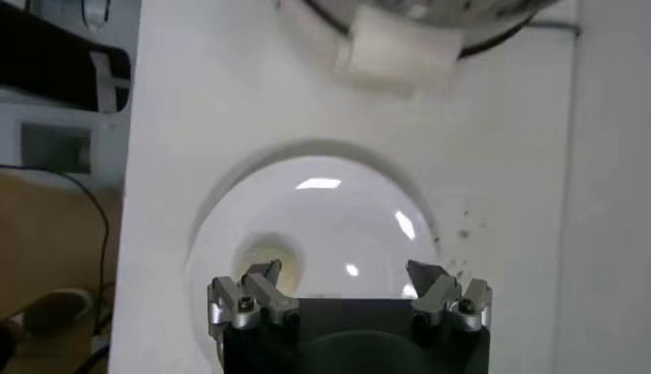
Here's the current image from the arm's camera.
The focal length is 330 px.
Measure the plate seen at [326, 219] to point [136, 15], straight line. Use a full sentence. The real-world distance between the plate seen at [326, 219] and point [136, 15] is approximately 84.1 centimetres.
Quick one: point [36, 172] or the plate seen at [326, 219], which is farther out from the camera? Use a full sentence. Of the plate seen at [326, 219] and point [36, 172], the one farther from the camera is point [36, 172].
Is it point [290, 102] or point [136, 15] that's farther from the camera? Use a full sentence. Looking at point [290, 102] and point [136, 15], the one further back is point [136, 15].
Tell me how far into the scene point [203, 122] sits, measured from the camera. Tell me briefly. In camera coordinates, point [203, 122] has a depth of 41.9 centimetres.
